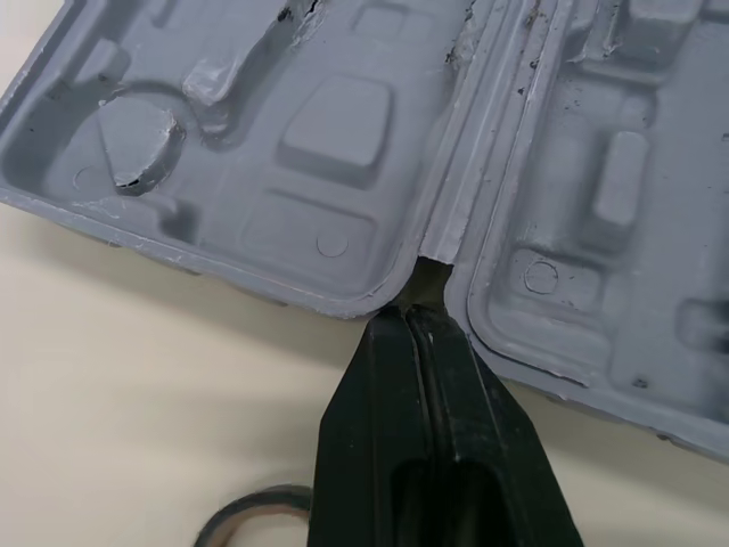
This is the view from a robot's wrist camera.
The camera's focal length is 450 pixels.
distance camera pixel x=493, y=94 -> 10.7 cm.
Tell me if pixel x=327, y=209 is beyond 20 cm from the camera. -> No.
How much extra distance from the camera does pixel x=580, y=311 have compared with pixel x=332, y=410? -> 4.2 cm.
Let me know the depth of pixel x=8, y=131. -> 11.3 cm.
